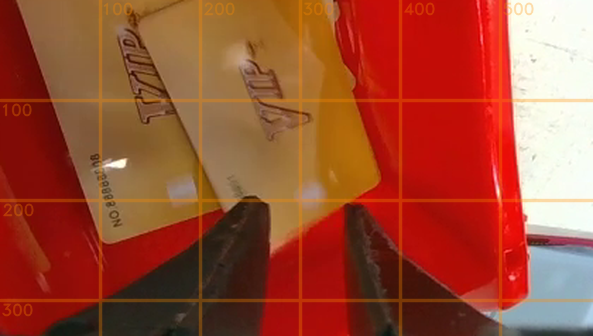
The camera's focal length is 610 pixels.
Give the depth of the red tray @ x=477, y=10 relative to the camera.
~129 mm.

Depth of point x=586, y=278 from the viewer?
~281 mm.

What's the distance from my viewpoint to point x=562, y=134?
~258 mm.

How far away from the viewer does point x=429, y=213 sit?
~193 mm.

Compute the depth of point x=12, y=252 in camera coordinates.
~116 mm.

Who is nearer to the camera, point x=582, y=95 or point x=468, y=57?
Point x=468, y=57.

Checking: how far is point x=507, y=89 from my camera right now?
~140 mm.

